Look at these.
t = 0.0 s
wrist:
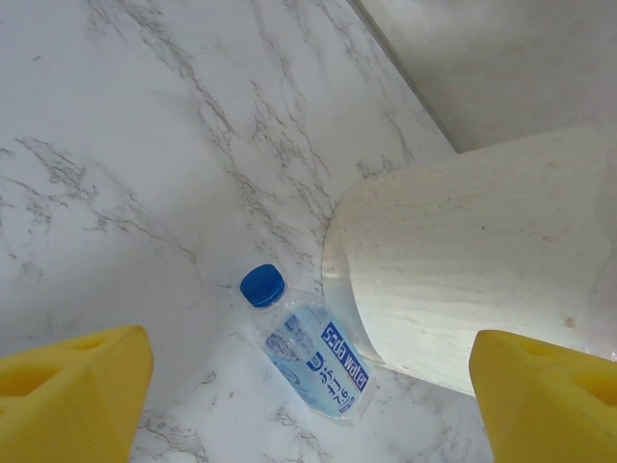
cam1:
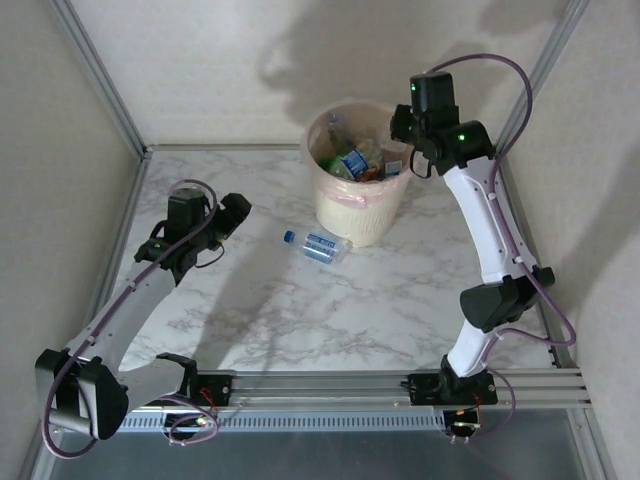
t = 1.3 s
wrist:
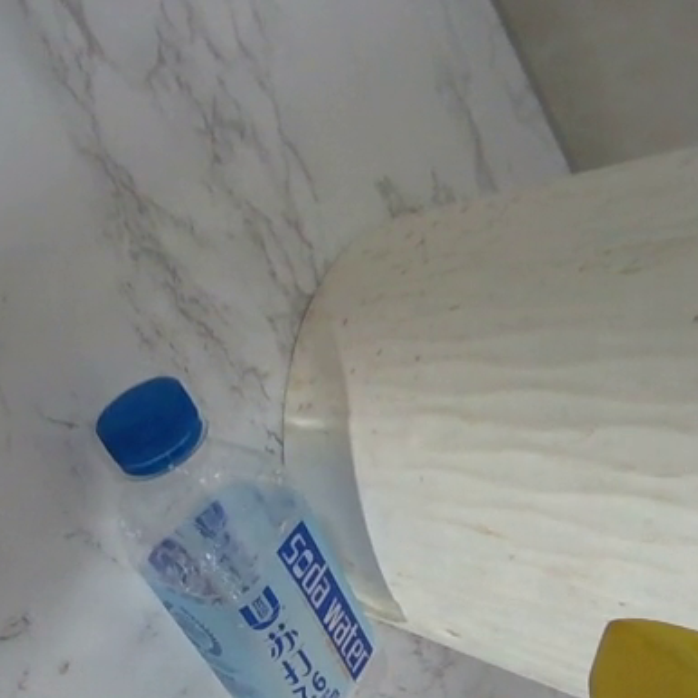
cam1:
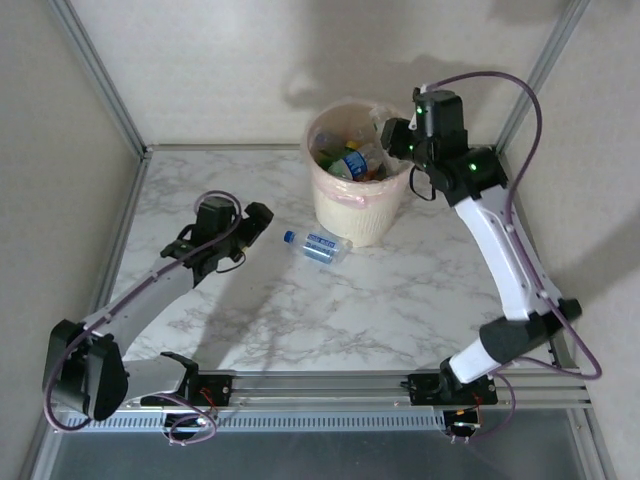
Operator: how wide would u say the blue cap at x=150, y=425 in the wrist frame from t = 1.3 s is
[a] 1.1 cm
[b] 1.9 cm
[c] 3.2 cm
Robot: c
